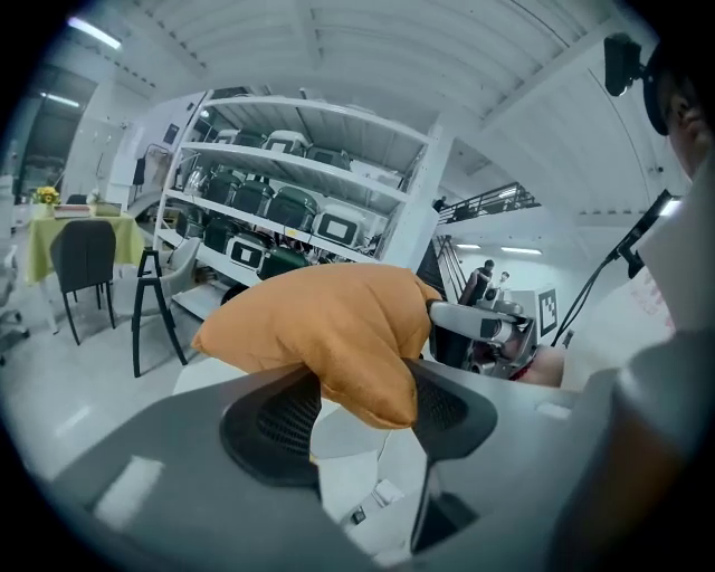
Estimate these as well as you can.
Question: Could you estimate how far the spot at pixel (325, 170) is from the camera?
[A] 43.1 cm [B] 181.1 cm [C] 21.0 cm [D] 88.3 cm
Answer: [D]

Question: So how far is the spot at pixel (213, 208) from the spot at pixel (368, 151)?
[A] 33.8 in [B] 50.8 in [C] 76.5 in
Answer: [B]

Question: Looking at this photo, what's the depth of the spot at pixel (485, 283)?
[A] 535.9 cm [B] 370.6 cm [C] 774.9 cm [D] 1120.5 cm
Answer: [B]

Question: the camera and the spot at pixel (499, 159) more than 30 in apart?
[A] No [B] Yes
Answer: [B]

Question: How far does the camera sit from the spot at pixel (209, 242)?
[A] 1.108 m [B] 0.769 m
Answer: [A]

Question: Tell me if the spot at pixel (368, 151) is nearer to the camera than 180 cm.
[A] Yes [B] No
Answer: [A]

